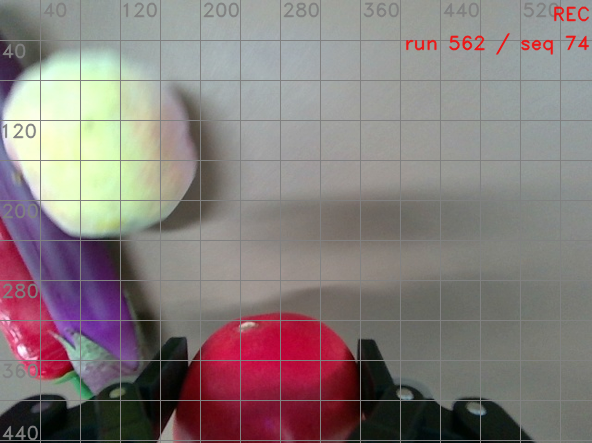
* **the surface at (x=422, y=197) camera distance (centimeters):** 20.2
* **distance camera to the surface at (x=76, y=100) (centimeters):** 13.1
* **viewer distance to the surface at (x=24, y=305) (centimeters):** 19.4
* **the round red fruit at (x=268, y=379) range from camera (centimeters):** 11.6
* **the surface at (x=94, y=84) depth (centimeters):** 13.3
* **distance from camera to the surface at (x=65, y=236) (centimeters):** 17.6
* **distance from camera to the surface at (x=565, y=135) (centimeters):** 19.3
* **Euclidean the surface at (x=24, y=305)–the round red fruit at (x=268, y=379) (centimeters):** 16.0
